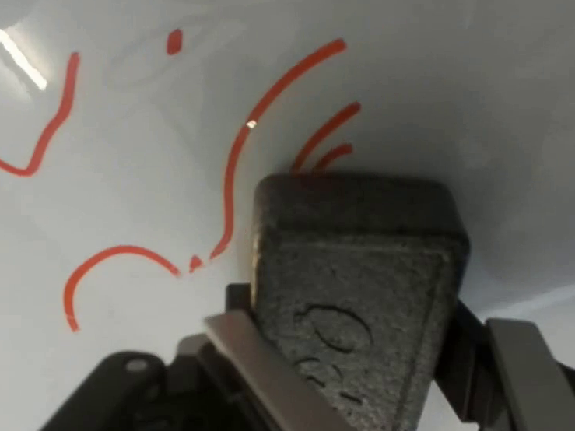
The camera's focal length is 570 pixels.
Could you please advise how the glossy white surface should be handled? Press on it gently and evenly so that it doesn't get scratched.
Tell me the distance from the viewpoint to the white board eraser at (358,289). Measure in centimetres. 13.8 centimetres
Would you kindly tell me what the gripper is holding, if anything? A dark grey eraser-like block
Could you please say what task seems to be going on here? The robot seems to be wiping red marker lines off a white surface.
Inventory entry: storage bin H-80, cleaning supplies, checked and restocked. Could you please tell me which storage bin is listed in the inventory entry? The storage bin listed is H-80.
